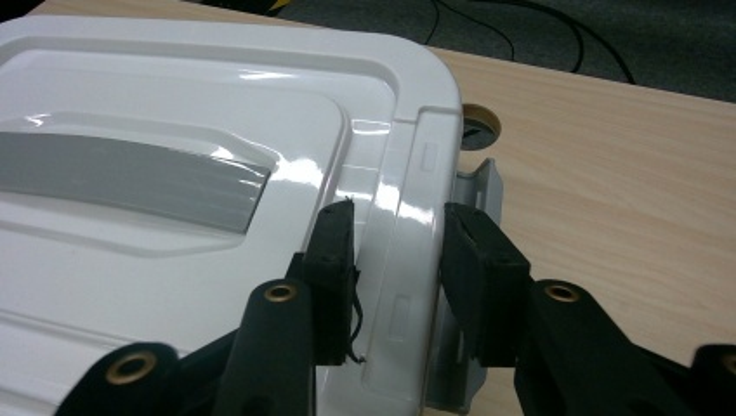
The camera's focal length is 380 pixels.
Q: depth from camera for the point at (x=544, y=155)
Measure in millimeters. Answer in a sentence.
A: The point at (x=544, y=155) has a depth from the camera of 279 mm.
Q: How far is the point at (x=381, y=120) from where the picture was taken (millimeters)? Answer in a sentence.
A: In this image, the depth of the point at (x=381, y=120) is roughly 179 mm.
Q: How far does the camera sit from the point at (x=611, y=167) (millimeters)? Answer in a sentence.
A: In camera coordinates, the point at (x=611, y=167) has a depth of 269 mm.
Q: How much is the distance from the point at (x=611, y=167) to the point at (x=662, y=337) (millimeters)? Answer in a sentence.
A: The point at (x=662, y=337) lies at a distance from the point at (x=611, y=167) of about 118 mm.
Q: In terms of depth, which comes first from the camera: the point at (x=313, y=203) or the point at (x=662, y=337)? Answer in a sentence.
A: Of the point at (x=313, y=203) and the point at (x=662, y=337), the one in front from the camera's view is the point at (x=313, y=203).
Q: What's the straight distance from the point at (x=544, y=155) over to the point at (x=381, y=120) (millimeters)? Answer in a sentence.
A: Measured point to point, the point at (x=544, y=155) and the point at (x=381, y=120) are 160 mm apart.
